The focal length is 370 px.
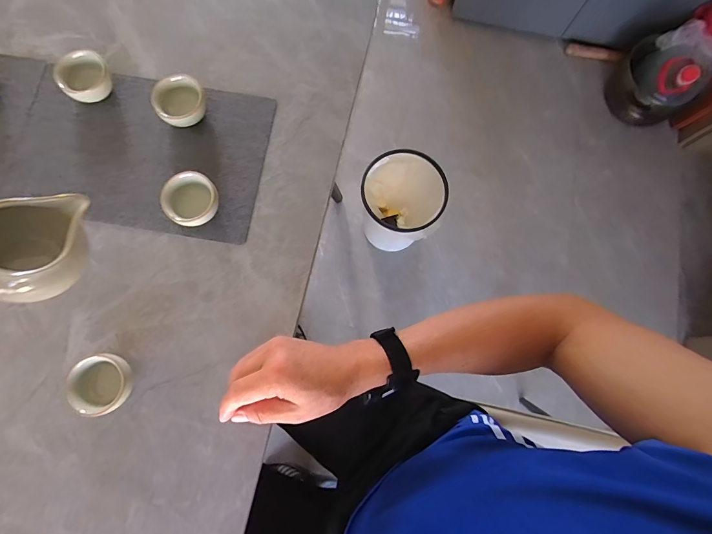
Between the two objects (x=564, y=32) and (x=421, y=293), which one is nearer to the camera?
(x=421, y=293)

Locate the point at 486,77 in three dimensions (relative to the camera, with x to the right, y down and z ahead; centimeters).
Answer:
(48.4, -70.1, 137.1)

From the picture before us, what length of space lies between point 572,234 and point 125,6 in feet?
4.69

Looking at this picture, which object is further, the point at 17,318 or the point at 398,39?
the point at 398,39

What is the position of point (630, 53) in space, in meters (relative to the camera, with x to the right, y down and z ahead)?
(0.947, -0.734, 1.278)

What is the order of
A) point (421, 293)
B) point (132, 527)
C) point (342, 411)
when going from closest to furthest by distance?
point (132, 527) → point (342, 411) → point (421, 293)

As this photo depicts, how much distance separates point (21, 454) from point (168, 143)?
1.236 ft

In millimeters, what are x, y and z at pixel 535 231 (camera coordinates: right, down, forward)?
(640, -126, 1323)

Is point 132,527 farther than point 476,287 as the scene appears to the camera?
No

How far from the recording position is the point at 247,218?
448 mm

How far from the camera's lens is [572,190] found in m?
1.35

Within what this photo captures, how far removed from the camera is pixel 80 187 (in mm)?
453

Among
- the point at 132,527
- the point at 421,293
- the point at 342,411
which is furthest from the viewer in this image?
the point at 421,293

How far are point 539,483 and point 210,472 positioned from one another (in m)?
0.32

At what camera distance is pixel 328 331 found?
1161mm

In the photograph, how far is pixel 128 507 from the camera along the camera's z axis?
385mm

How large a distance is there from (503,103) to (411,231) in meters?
0.76

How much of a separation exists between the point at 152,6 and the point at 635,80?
144.3 cm

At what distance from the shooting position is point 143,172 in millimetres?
456

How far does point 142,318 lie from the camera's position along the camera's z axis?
1.395 feet

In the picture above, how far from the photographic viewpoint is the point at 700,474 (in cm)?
21.7

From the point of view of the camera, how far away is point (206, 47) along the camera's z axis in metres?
0.49

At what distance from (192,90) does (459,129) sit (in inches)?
49.41
